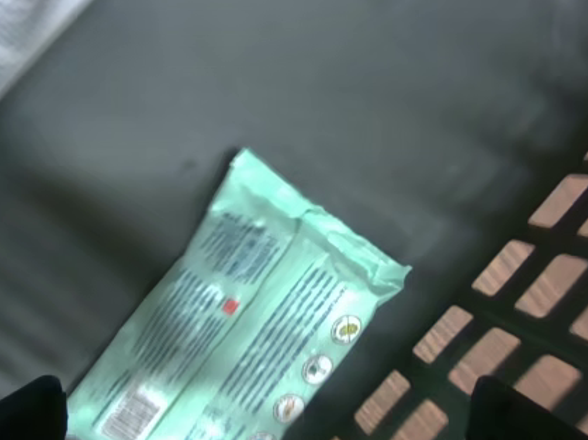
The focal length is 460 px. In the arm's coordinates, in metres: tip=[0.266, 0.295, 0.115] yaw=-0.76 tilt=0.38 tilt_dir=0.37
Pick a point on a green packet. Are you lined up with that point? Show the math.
Green packet: at (227, 349)
Spot straight below the gripper: (221, 302)
Gap right in the image ≈ 0.003 m
Gap up in the image ≈ -0.019 m
Image right, in the arm's axes = (cos(yaw), sin(yaw)) = (cos(-0.76), sin(-0.76)) = (0.725, -0.689)
Image up, in the arm's axes = (-sin(yaw), cos(yaw)) = (0.689, 0.725)
Move = gap right × image right + gap up × image up = 0.003 × (0.725, -0.689) + (-0.019) × (0.689, 0.725) = (-0.011, -0.016) m
Goal = tip + move = (0.266, 0.295) + (-0.011, -0.016) = (0.255, 0.279) m
Length of the move = √((-0.011)² + (-0.016)²) = 0.019 m
Lined up (within 0.02 m)? 0.019 < 0.02, so yes
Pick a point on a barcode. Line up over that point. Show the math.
Barcode: at (131, 421)
Spot straight below the gripper: (221, 302)
Gap right in the image ≈ -0.035 m
Gap up in the image ≈ -0.049 m
Image right, in the arm's axes = (cos(yaw), sin(yaw)) = (cos(-0.76), sin(-0.76)) = (0.725, -0.689)
Image up, in the arm's axes = (-sin(yaw), cos(yaw)) = (0.689, 0.725)
Move = gap right × image right + gap up × image up = -0.035 × (0.725, -0.689) + (-0.049) × (0.689, 0.725) = (-0.059, -0.011) m
Goal = tip + move = (0.266, 0.295) + (-0.059, -0.011) = (0.207, 0.284) m
Length of the move = √((-0.059)² + (-0.011)²) = 0.060 m
Lined up before moving (within 0.02 m)? 0.060 ≥ 0.02, so no
